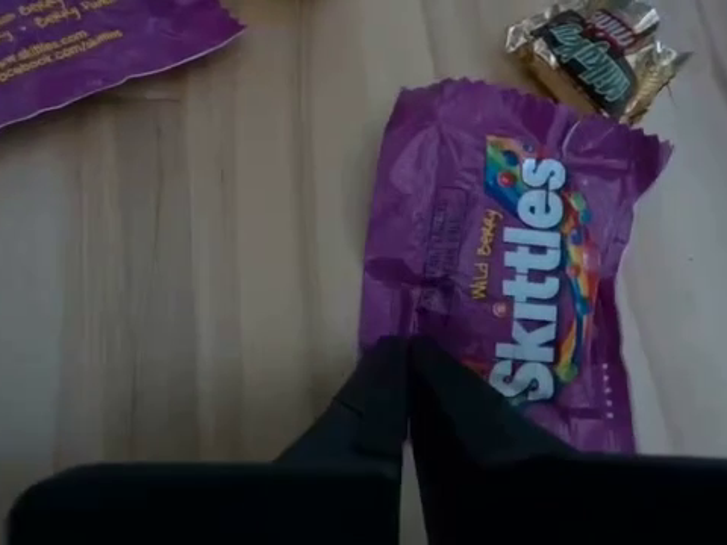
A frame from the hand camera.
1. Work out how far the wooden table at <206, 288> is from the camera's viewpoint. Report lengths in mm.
I'd estimate 104 mm.
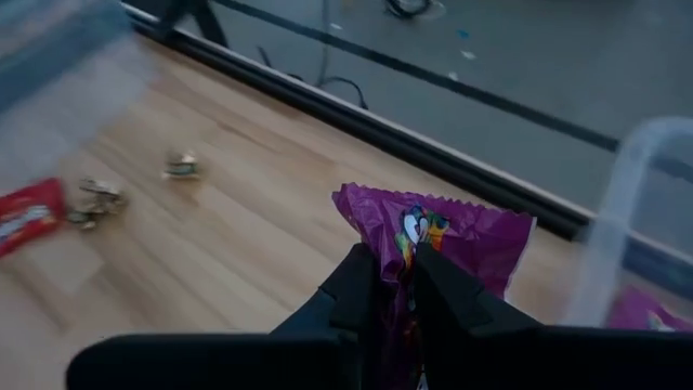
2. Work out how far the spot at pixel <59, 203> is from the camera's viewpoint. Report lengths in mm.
I'd estimate 371 mm.
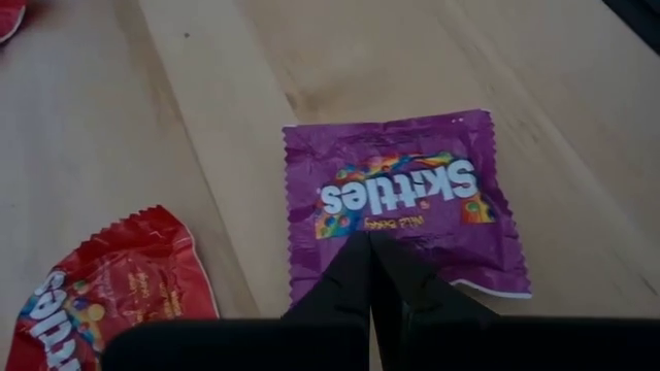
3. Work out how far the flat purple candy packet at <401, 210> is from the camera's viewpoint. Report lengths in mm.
I'd estimate 117 mm.
